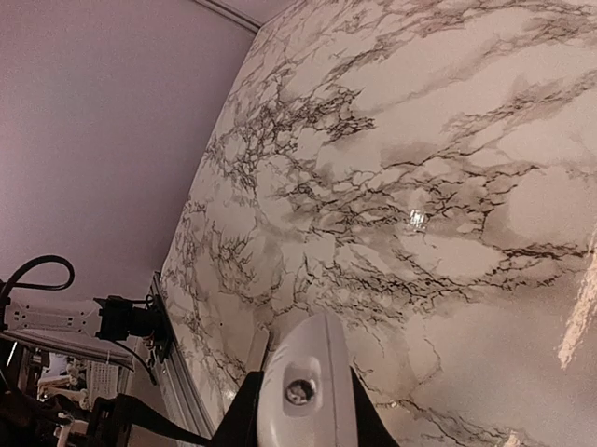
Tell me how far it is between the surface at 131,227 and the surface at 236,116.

~39.3 centimeters

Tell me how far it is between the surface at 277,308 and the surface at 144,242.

~58.5 centimeters

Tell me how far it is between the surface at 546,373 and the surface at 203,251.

~49.9 centimeters

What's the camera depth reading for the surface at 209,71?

~76.8 centimeters

